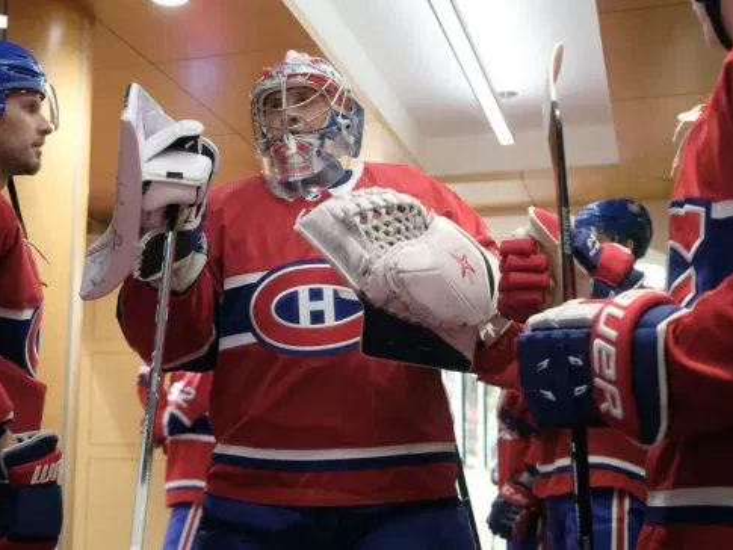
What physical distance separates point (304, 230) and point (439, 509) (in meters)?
0.54

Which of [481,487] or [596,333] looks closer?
[596,333]

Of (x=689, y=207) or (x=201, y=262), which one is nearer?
(x=689, y=207)

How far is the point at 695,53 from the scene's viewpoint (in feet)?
17.3

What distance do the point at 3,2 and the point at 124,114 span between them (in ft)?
8.69

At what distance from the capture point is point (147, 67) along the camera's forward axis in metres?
4.96

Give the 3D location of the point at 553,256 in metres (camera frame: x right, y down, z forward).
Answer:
(0.26, -0.03, 1.47)

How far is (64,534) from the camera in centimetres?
380

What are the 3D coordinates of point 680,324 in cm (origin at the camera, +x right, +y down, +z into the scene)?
(29, 5, 99)

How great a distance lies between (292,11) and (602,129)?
376 cm

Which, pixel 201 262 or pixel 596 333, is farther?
pixel 201 262

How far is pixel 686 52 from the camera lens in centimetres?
523

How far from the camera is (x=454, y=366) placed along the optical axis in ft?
5.68

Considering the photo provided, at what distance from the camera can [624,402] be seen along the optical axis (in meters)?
1.02

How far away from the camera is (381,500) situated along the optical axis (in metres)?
1.73

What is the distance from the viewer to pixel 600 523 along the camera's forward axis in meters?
2.81

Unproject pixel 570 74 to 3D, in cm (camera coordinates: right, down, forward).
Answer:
(130, -128, 680)

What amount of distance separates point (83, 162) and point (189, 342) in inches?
87.6

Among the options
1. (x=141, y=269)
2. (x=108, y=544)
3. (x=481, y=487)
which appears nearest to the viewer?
(x=141, y=269)

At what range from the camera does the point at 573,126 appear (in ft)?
25.3

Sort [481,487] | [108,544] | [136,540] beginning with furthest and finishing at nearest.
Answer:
1. [481,487]
2. [108,544]
3. [136,540]

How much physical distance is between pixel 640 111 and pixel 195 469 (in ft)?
11.8

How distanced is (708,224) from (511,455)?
3508 millimetres
